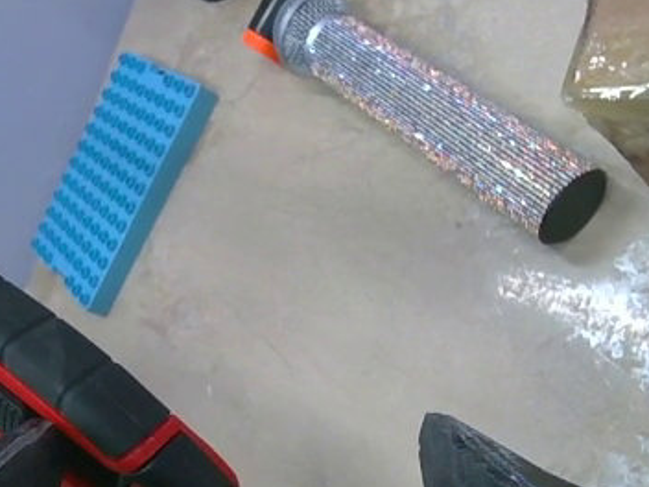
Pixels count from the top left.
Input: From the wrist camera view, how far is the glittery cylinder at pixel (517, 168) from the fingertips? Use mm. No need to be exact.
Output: 224
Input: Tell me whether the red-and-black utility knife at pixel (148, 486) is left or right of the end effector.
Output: left
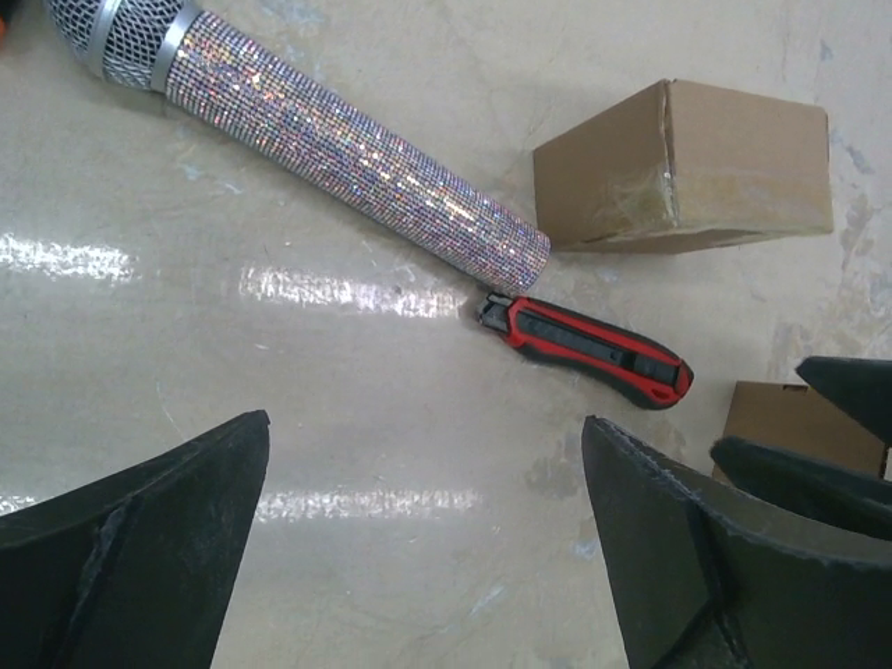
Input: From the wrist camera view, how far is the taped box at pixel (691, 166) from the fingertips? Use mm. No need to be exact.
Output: 170
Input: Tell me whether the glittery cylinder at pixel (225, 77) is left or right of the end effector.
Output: left
